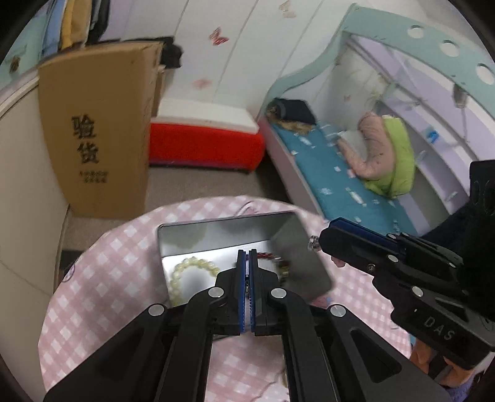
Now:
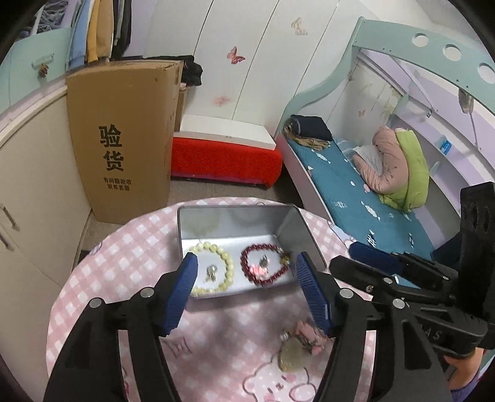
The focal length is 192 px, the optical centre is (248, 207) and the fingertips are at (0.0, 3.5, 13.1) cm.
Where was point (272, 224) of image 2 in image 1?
[266, 230]
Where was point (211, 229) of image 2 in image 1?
[198, 240]
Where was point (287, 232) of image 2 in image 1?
[284, 237]
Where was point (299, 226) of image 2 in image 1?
[299, 234]
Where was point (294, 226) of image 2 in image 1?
[292, 232]
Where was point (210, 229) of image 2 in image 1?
[196, 240]
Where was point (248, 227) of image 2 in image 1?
[240, 234]
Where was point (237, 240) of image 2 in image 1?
[228, 251]
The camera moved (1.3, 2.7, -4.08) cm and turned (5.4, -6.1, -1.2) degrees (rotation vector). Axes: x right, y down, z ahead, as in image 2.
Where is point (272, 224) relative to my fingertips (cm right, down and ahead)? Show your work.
Same point in image 1: (266, 230)
Lens distortion: small
With the camera's turn undone = (266, 230) rotated by (-5.4, 6.1, 1.2) degrees = (287, 250)
Disparity in y = 250 - 224 = 26 px
Pixels from centre = 250 - 207 = 43 px
Depth = (focal length · move down - pixels from centre · move ahead) / disparity = (192 · 2.7 - 43 · (-4.08)) / 26 = (518.4 - (-175.44)) / 26 = 693.84 / 26 = 26.7 cm
Right of the camera = (x - centre x) · depth / focal length = (272 - 248) · 26.7 / 192 = 3.3 cm
Down from the camera = (y - centre y) · depth / focal length = (224 - 207) · 26.7 / 192 = 2.4 cm
Offset = (right, down, depth) - fingertips = (3.3, 2.4, 26.7) - (0.0, 3.5, 13.1) = (3.3, -1.1, 13.6) cm
Would closing now pinch that exact spot? no
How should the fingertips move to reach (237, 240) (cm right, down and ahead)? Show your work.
Same point in image 1: (228, 251)
Lens distortion: small
With the camera's turn undone = (228, 251) rotated by (-5.4, 6.1, 1.2) degrees = (247, 270)
Disparity in y = 270 - 240 = 30 px
Pixels from centre = 270 - 207 = 63 px
Depth = (focal length · move down - pixels from centre · move ahead) / disparity = (192 · 2.7 - 63 · (-4.08)) / 30 = (518.4 - (-257.04)) / 30 = 775.44 / 30 = 25.8 cm
Right of the camera = (x - centre x) · depth / focal length = (237 - 248) · 25.8 / 192 = -1.5 cm
Down from the camera = (y - centre y) · depth / focal length = (240 - 207) · 25.8 / 192 = 4.4 cm
Offset = (right, down, depth) - fingertips = (-1.5, 4.4, 25.8) - (0.0, 3.5, 13.1) = (-1.5, 0.9, 12.7) cm
Would closing now pinch that exact spot? no
